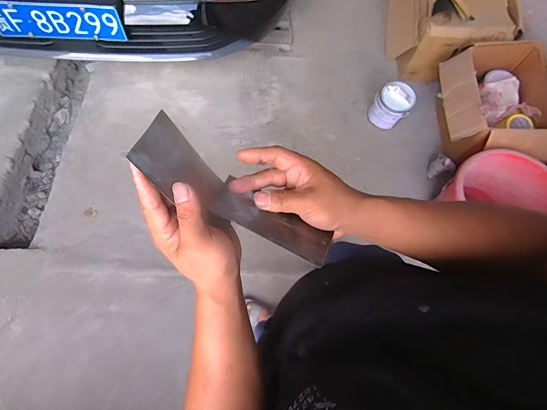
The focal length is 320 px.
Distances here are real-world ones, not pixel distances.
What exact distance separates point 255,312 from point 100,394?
0.654m

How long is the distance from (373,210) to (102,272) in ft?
3.978

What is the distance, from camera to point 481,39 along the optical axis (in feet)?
5.042

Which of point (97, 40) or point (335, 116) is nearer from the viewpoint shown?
point (97, 40)

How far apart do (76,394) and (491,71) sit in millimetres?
2177

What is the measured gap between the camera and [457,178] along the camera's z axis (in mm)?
1262

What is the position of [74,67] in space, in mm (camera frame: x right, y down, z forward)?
(-1145, -794, 1751)

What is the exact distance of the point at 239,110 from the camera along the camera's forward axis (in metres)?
1.587

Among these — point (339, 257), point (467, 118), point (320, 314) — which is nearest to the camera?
point (320, 314)

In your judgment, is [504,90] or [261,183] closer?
[261,183]

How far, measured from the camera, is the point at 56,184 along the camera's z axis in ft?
4.476

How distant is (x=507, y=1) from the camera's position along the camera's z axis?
1.597 meters

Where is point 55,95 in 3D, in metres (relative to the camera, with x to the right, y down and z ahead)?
(-1.172, -0.589, 1.624)

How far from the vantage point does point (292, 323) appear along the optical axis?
15.37 inches

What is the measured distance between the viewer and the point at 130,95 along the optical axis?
1541 millimetres

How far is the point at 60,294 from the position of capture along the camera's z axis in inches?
48.89

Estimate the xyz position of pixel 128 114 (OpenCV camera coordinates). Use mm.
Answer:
(-707, -442, 1505)

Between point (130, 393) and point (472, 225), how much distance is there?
1302mm

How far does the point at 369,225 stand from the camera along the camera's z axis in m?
0.352

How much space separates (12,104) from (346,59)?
1.815m

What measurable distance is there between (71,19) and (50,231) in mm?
829

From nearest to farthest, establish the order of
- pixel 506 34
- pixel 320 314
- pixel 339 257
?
pixel 320 314 < pixel 339 257 < pixel 506 34
